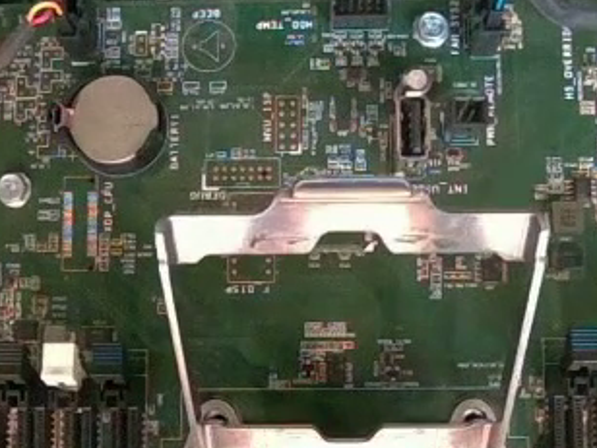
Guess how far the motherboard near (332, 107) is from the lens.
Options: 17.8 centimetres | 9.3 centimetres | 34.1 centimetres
17.8 centimetres
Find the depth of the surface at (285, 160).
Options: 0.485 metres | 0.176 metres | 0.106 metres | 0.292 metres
0.176 metres
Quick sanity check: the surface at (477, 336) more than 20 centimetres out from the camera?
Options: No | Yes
No
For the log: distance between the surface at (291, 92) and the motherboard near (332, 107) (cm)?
1.0 centimetres
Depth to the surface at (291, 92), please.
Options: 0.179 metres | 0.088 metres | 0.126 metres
0.179 metres
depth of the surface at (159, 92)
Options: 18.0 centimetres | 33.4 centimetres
18.0 centimetres
